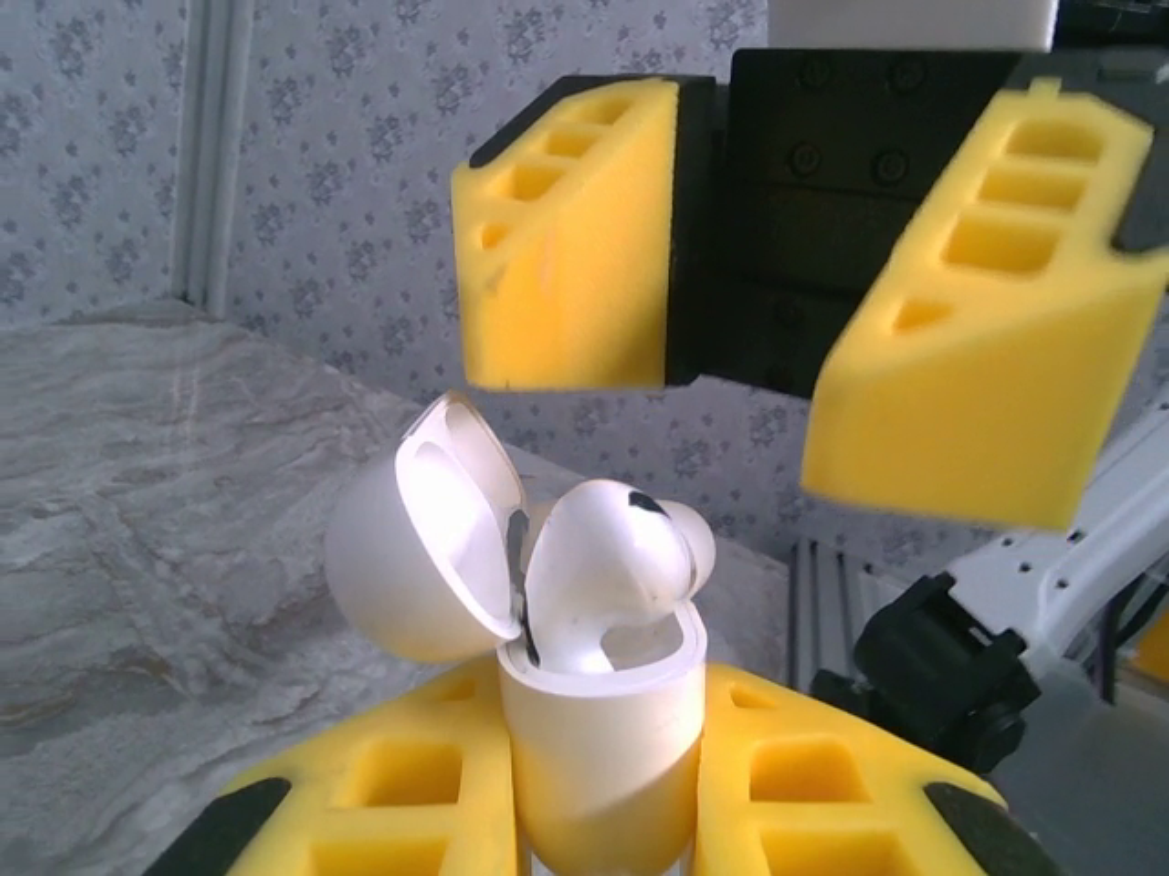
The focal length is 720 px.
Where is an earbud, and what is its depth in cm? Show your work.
Pixel: (618, 557)
Edges: (578, 673), (645, 495)
Apparent size = √((645 - 578)² + (673 - 495)²) = 190 px
Real size ≈ 1.8 cm
Depth = focal length × real size / apparent size = 720 × 1.8 / 190 = 6.8 cm
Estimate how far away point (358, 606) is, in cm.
6.5
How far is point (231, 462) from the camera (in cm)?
54.8
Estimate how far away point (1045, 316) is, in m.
0.068
